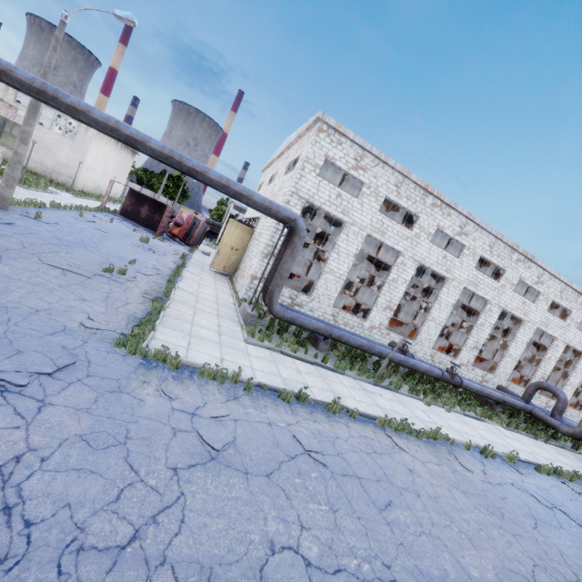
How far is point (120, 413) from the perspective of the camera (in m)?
4.90

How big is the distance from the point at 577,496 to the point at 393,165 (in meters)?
17.1

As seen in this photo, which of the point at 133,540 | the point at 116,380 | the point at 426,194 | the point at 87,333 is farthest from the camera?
the point at 426,194

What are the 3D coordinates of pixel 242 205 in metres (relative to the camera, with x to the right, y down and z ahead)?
(-8.39, -14.66, 50.19)

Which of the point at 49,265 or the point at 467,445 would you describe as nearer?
the point at 49,265

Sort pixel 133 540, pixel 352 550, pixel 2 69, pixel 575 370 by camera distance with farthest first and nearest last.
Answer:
pixel 575 370 → pixel 2 69 → pixel 352 550 → pixel 133 540

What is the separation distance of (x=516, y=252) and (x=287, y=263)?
19300 millimetres

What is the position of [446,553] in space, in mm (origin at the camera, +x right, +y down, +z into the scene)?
(2741, 4638, 5145)

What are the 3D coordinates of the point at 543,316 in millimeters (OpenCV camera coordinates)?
(20907, 2072, 24109)

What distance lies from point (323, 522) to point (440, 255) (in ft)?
63.4

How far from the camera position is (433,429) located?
391 inches

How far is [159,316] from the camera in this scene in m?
8.89

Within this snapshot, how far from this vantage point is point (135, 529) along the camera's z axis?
3342mm

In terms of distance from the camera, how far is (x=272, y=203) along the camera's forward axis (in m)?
12.0

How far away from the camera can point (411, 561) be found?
4.64m

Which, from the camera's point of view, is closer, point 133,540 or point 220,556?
point 133,540

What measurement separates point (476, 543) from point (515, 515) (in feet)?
9.34

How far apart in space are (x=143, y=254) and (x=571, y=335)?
35.0 meters

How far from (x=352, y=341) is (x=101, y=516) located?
12405mm

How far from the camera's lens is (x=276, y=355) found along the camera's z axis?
36.2 ft

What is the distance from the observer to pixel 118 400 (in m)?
5.16

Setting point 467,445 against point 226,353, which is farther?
point 467,445

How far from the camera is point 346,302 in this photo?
23750 mm
